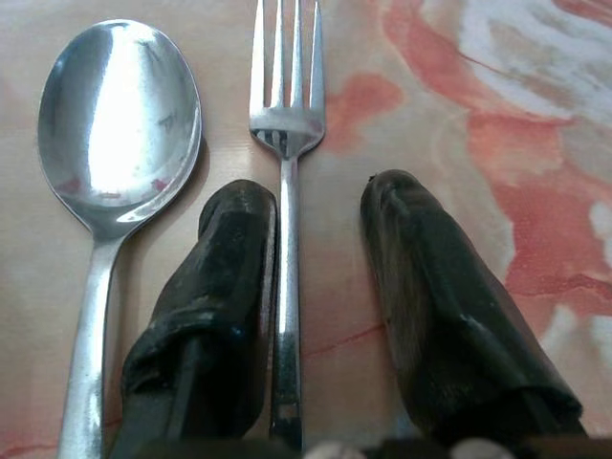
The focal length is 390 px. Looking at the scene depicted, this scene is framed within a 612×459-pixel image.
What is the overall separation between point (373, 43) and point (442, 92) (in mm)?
33

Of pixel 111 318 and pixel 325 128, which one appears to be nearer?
pixel 111 318

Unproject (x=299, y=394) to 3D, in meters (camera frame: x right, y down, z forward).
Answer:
(-0.001, 0.039, 0.089)

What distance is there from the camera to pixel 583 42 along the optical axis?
161 millimetres

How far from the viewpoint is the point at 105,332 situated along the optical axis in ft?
0.269

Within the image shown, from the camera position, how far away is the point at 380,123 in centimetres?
12.5

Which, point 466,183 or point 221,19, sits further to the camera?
point 221,19

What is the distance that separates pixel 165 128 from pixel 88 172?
0.023 m

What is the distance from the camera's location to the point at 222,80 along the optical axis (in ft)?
0.410

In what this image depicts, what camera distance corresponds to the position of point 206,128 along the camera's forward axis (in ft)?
0.378

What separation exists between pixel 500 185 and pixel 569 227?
0.90 inches

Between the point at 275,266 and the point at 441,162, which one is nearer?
the point at 275,266

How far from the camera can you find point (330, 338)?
89 mm

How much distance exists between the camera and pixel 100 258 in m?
0.089

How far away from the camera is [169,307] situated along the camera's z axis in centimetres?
6.5

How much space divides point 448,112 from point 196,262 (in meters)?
0.102

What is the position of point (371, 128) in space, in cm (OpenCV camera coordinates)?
(2.2, -3.2, 12.3)
